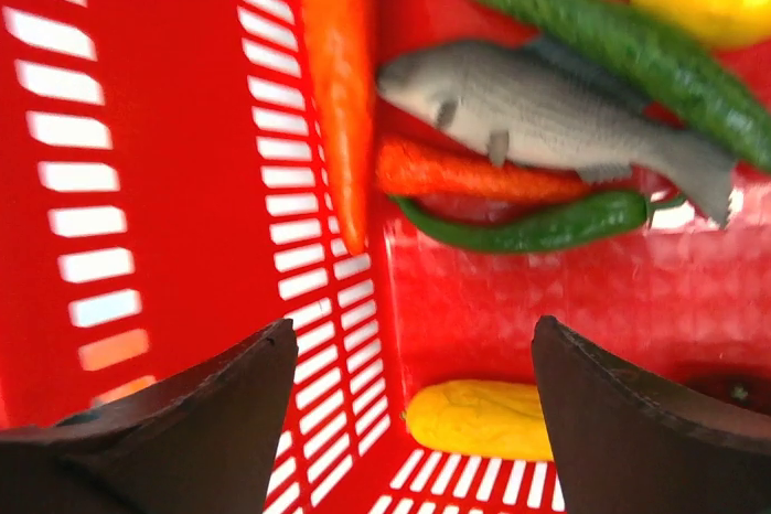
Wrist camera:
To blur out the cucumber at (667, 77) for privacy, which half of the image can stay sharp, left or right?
left
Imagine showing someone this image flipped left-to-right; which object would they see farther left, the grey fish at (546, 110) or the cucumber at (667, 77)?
the cucumber
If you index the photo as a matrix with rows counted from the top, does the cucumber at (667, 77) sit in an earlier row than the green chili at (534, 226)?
yes
